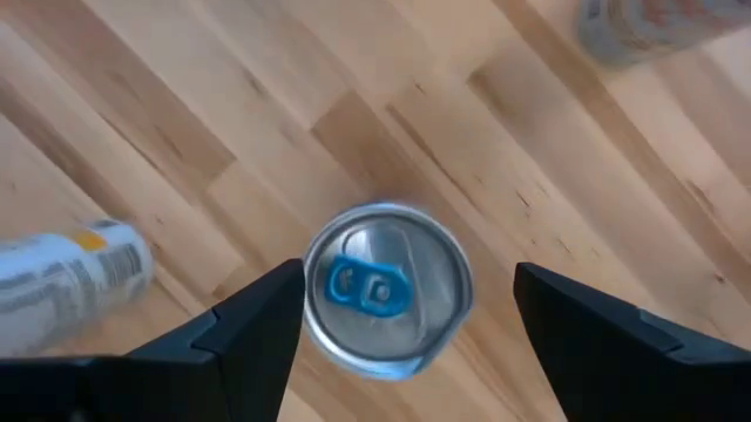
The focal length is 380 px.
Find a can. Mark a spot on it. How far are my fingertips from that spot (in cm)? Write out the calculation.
Where the fingertips would meet: pixel (419, 276), depth ~ 10.9 cm
Can: pixel (74, 273), depth ~ 18.9 cm
Ahead = object depth - fingertip depth = 18.9 - 10.9 = 8.0 cm
Right of the fingertips ~ -16.5 cm
Down from the fingertips ~ 1.2 cm
Straight-line distance = sqrt(ahead**2 + right**2 + down**2) = sqrt(8.0**2 + (-16.5)**2 + 1.2**2) = 18.4 cm
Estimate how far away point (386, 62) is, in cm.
22.4
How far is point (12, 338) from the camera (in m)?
0.156
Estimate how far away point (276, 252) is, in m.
0.242
